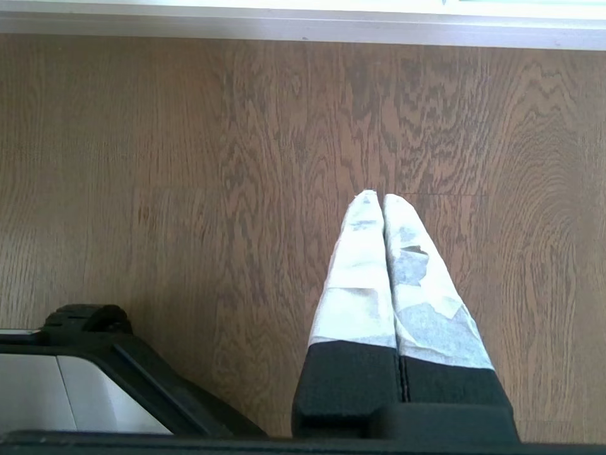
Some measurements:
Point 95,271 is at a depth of 0.634 m.
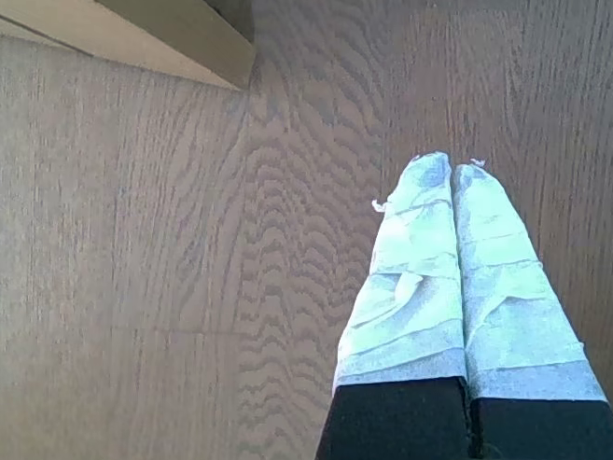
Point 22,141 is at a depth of 0.634 m.
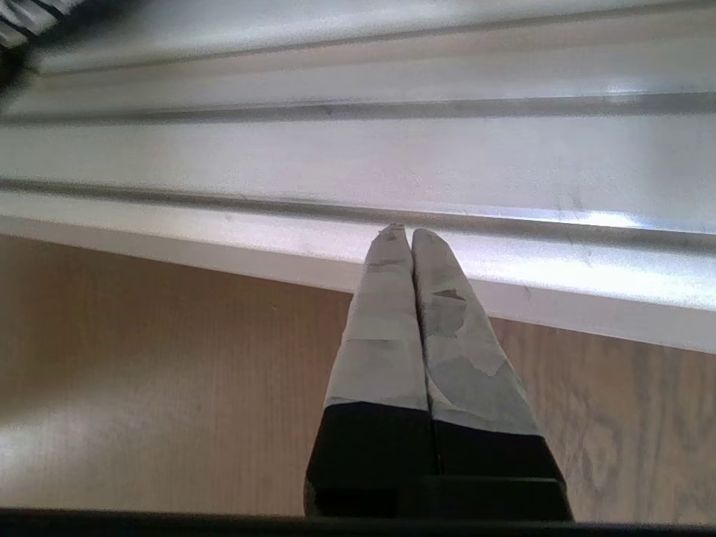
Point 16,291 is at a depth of 0.453 m.
